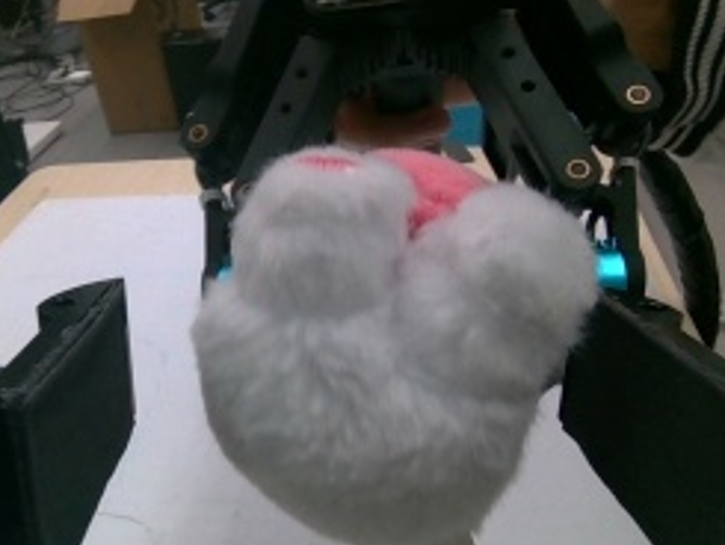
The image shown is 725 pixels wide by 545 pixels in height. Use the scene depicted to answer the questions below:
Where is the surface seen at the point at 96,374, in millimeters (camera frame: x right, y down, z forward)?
(-37, 14, 86)

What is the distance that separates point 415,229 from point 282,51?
11.1 cm

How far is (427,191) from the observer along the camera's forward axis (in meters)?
0.086

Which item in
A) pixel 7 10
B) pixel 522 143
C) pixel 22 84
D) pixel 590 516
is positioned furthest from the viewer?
pixel 7 10

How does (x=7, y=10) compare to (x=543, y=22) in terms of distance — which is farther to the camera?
(x=7, y=10)

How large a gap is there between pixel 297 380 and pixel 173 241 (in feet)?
1.514

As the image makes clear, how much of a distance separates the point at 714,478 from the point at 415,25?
13.0 cm

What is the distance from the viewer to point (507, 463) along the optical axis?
7.8 cm

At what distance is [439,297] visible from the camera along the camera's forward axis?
0.240 feet

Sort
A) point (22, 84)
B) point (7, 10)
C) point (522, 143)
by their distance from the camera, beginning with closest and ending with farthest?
point (522, 143) → point (22, 84) → point (7, 10)

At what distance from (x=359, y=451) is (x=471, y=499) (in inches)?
0.63

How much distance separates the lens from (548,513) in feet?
0.994

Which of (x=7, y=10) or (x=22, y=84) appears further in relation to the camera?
(x=7, y=10)

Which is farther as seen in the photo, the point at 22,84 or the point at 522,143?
the point at 22,84

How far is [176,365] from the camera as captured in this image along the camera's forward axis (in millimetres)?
392

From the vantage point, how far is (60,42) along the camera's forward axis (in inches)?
123.43

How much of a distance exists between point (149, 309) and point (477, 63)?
1.100ft

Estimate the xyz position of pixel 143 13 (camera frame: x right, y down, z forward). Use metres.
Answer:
(-0.716, -0.847, 2.045)

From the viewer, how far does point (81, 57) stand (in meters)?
3.075

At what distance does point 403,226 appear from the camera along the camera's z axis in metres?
0.079

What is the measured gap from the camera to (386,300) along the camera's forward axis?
7.6 cm

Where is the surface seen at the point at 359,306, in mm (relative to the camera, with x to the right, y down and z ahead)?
(-1, 4, 74)

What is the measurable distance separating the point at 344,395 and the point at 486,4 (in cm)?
12.7
